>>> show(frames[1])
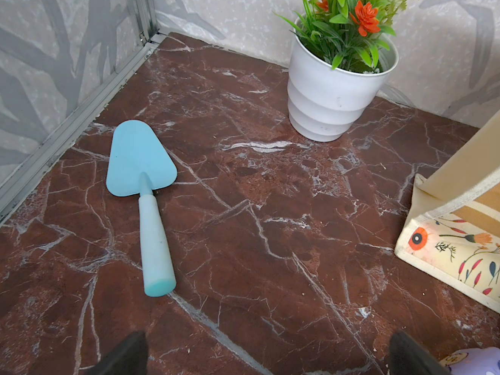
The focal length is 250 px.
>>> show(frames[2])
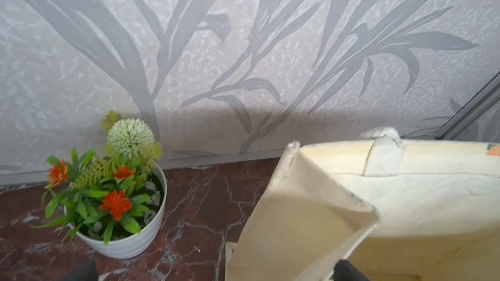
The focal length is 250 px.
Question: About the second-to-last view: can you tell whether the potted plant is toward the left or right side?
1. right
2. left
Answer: 1. right

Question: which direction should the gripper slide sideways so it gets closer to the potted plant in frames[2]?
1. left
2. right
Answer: 1. left

